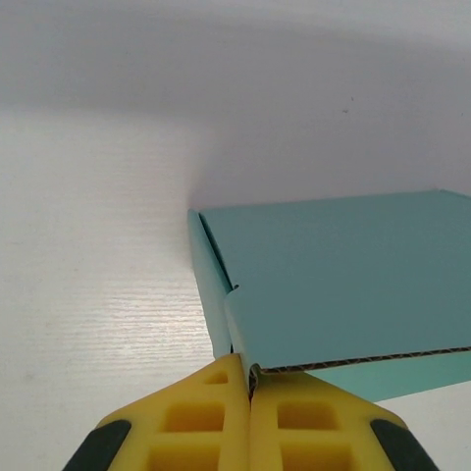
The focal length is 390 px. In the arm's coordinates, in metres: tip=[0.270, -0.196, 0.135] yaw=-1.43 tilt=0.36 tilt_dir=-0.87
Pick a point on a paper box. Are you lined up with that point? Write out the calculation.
Paper box: pixel (402, 293)
Going straight down, the gripper lands at: (192, 252)
Gap right in the image: about 0.045 m
Gap up in the image: about 0.013 m (measured in the arm's xy plane; from this camera angle, the point appears below the landing spot)
Image right, in the arm's axes = (cos(yaw), sin(yaw)) = (cos(-1.43), sin(-1.43)) = (0.140, -0.990)
Image up, in the arm's axes = (-sin(yaw), cos(yaw)) = (0.990, 0.140)
Move = gap right * image right + gap up * image up = 0.045 * (0.140, -0.990) + 0.013 * (0.990, 0.140) = (0.019, -0.043) m
Goal = tip + move = (0.270, -0.196) + (0.019, -0.043) = (0.289, -0.239) m
Distance to move = sqrt(0.019^2 + (-0.043)^2) = 0.047 m
Lined up (within 0.02 m)? 0.047 >= 0.02, so no
